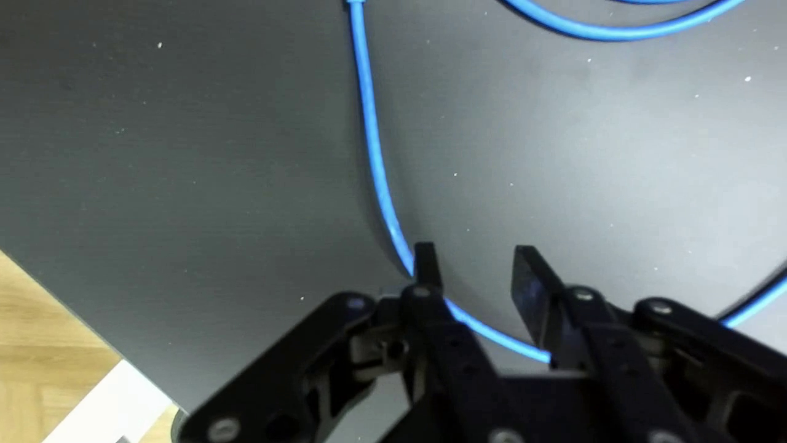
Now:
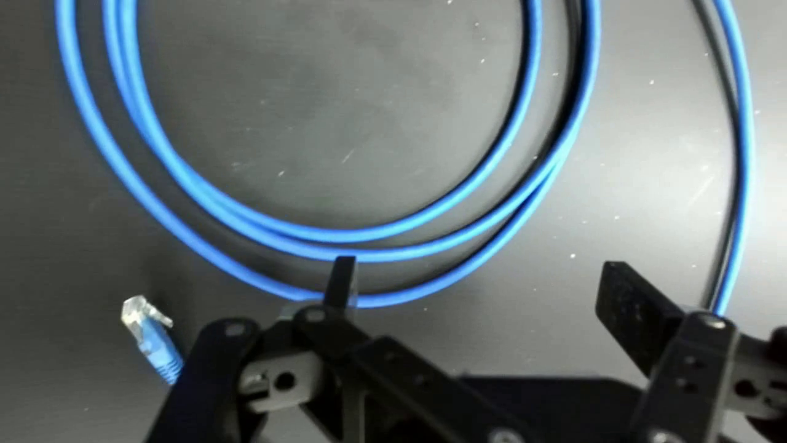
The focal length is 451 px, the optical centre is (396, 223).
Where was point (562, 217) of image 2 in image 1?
[753, 32]
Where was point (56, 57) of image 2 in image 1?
out of view
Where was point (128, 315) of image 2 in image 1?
out of view
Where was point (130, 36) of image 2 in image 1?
out of view
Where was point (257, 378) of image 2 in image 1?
on the gripper
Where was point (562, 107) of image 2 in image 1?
out of view
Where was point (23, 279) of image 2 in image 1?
out of view
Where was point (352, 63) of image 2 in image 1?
out of view
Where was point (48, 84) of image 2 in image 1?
out of view
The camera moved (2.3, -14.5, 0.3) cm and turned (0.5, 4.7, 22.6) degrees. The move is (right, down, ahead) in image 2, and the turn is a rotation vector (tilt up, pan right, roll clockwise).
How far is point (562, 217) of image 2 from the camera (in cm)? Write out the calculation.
Same point in image 1: (753, 32)
Lens distortion: small
With the camera's turn undone = (753, 32) rotated by (-0.5, -4.7, -22.6) degrees = (604, -63)
Disparity in y = -63 − 217 = -280 px
Pixels from centre = -63 − 223 = -286 px
Depth = (focal length × move down − pixels from centre × move ahead) ÷ disparity = (451 × (-14.5) − (-286) × 0.3) ÷ (-280) = (-6539.5 − (-85.8)) ÷ (-280) = -6453.7 ÷ (-280) = 23.0 cm
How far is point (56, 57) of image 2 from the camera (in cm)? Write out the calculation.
Same point in image 1: out of view, so can't triangulate
Depth by eye ≈ 17.2 cm
